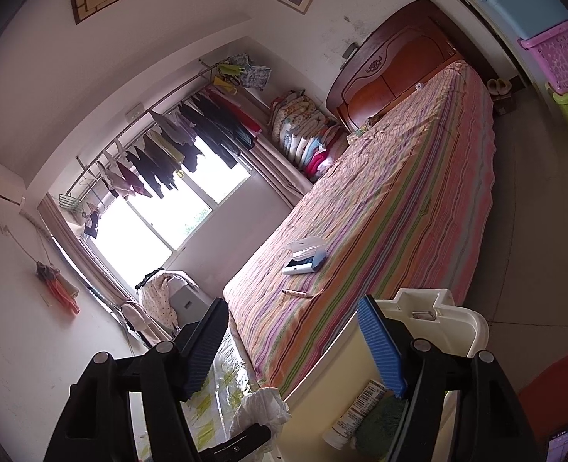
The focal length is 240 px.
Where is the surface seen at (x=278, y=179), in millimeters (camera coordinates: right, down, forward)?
(-73, -662, 2986)

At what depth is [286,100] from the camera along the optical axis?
2.542 m

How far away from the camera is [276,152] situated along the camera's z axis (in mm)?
2939

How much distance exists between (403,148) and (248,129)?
87.91 inches

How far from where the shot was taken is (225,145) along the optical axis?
255.1cm

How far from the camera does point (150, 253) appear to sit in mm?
2581

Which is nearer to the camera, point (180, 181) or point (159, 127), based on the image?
point (159, 127)

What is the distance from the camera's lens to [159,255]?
2.622 metres

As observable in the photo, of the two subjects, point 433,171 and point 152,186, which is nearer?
point 433,171

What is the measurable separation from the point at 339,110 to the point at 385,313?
2564mm

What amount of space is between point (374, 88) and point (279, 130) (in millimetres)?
1332

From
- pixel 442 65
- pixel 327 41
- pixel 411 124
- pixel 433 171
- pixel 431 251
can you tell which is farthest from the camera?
pixel 327 41

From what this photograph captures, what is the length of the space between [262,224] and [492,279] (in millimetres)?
2721

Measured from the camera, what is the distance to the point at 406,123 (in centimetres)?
87.0

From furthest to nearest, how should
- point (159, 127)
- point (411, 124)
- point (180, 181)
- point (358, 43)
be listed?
point (180, 181)
point (159, 127)
point (358, 43)
point (411, 124)

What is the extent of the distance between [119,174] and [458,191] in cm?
276.4

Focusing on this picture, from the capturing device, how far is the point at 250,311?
670 mm

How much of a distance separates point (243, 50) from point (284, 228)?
265.0cm

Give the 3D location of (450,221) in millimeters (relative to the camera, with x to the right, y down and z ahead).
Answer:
(430, -29, 506)

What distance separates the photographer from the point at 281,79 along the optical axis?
2.561m

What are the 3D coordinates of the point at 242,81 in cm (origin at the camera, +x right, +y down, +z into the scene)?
(-51.9, -181.4, 245.1)

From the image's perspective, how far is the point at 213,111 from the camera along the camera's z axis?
243.1 centimetres

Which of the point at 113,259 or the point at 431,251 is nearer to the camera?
the point at 431,251
